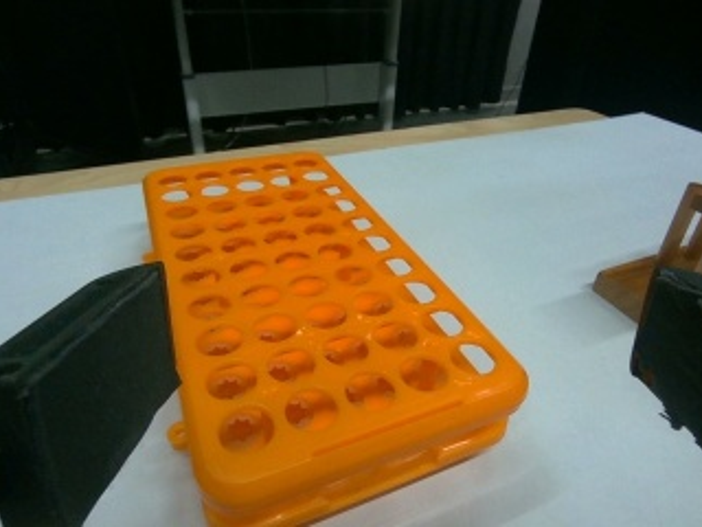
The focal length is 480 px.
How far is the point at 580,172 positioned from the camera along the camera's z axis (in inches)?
18.39

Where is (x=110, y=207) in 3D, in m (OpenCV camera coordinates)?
(-0.188, -0.044, 0.375)

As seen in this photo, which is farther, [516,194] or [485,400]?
[516,194]

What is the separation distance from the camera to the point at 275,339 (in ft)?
0.660

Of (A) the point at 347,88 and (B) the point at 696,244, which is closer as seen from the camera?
(B) the point at 696,244

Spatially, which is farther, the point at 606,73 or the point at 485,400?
the point at 606,73

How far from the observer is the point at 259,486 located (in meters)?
0.144

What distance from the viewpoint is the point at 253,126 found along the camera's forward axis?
2.226 metres

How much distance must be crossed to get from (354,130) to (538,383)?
2141mm

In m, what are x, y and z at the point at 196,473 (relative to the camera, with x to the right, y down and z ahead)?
(-0.048, 0.065, 0.148)

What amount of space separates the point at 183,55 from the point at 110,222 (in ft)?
4.527

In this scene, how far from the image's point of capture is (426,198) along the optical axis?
0.407 m

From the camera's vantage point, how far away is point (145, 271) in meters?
0.083

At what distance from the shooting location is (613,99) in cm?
129.9

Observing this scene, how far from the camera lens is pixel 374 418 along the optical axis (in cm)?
16.3

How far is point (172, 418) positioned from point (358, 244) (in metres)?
0.123

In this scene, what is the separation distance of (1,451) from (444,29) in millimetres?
2593

